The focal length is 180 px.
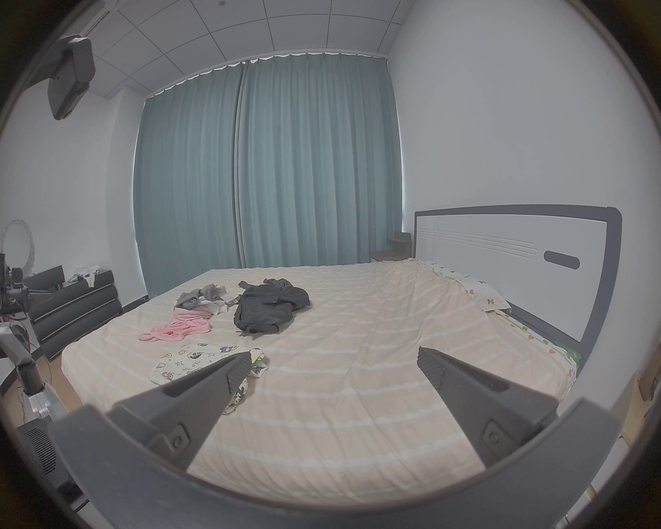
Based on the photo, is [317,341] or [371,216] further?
[371,216]

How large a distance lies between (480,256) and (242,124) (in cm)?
233.5

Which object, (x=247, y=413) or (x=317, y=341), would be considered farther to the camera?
(x=317, y=341)

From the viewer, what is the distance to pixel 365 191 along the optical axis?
175.1 centimetres

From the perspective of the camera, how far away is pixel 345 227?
5.933ft

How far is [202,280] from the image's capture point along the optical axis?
1212 millimetres

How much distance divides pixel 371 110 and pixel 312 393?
233.7cm

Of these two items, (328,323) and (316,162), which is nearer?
(328,323)

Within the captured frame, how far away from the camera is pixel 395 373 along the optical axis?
0.38m

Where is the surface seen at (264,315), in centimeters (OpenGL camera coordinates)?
(-22.4, -17.5, -58.0)

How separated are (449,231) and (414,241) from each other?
1.672 feet

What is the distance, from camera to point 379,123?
1570mm

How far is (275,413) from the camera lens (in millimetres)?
288

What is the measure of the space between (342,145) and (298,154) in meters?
0.45

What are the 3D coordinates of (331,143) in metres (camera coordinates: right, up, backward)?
(0.009, 1.224, -1.593)

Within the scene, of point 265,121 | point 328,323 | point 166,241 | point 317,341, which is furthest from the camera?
point 166,241

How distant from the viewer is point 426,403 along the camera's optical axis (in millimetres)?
283

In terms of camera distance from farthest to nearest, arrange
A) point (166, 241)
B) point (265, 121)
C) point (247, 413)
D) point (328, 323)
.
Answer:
point (166, 241) > point (265, 121) > point (328, 323) > point (247, 413)

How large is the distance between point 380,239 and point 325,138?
3.962 feet

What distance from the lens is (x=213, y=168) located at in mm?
1545

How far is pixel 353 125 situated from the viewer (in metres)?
1.57

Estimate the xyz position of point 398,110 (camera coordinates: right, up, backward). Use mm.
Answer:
(749, 1699, -1503)

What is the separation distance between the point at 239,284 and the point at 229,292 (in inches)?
4.50
